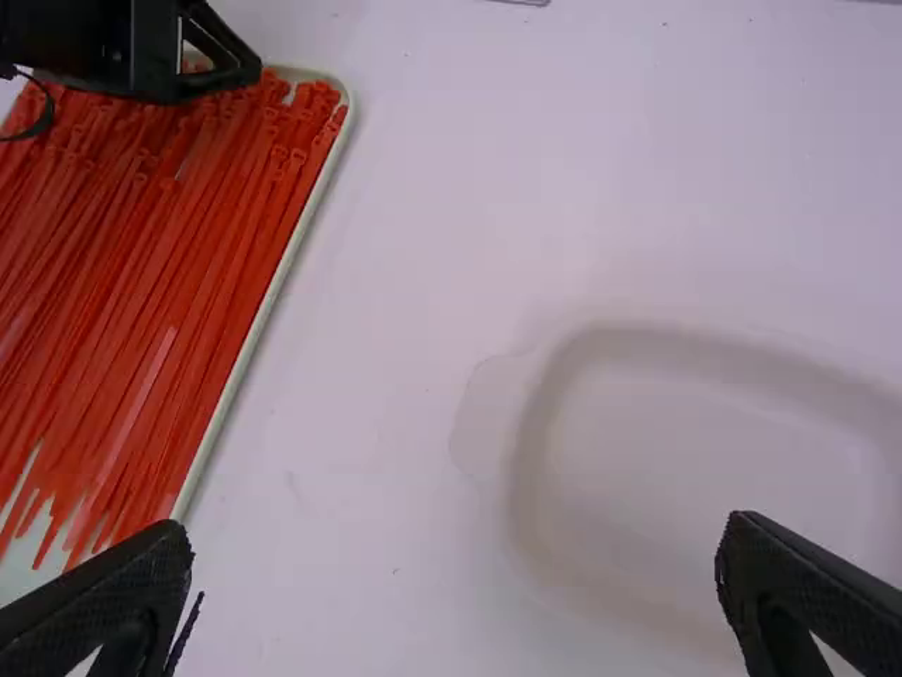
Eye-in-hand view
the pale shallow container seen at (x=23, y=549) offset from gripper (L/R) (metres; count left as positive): +0.247
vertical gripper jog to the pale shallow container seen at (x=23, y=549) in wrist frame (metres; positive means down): +0.169
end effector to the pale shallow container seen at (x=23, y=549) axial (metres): 0.159
